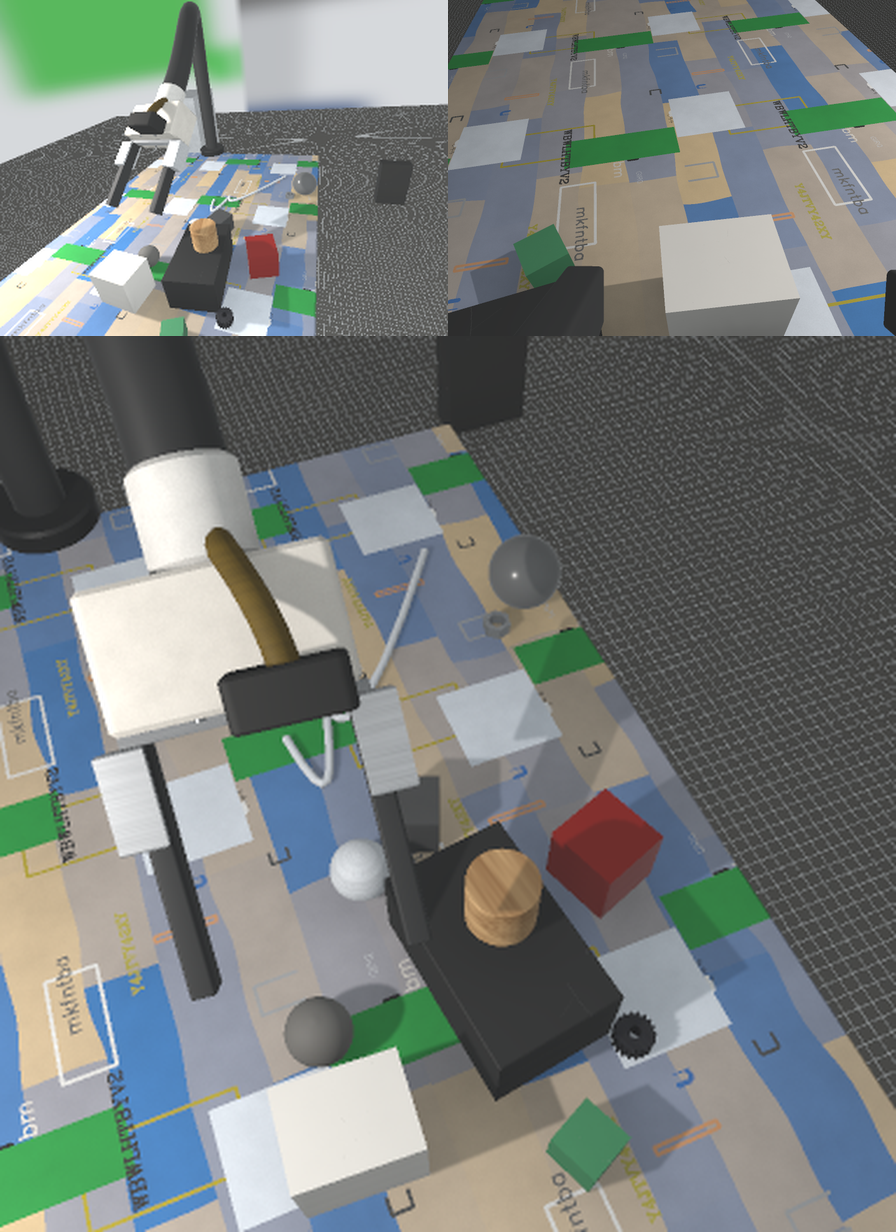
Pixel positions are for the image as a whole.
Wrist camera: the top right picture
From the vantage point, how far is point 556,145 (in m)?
0.378

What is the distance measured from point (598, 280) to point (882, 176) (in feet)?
0.986

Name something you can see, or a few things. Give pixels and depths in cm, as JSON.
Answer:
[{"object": "block", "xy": [727, 278], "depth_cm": 19.7}, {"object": "cube", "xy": [543, 256], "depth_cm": 25.1}]

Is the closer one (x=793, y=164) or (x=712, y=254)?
(x=712, y=254)

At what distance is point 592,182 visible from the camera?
33.9 cm

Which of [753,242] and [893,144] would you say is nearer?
[753,242]

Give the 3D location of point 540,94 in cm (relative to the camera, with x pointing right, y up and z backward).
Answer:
(-16.1, 8.9, -44.6)

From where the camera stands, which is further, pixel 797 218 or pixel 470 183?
pixel 470 183

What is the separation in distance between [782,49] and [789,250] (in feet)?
1.020

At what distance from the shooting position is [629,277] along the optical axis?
0.270 meters

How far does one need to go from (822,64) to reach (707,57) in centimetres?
14.5

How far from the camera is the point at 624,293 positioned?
0.261m

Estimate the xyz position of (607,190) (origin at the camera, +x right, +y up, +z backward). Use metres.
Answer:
(-0.058, -0.021, -0.331)

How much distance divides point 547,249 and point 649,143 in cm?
15.6

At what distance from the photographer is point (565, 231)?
30.2 centimetres

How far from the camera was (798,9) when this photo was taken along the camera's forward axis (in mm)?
571

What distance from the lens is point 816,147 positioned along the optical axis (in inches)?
13.92

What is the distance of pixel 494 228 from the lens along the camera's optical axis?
1.012 feet
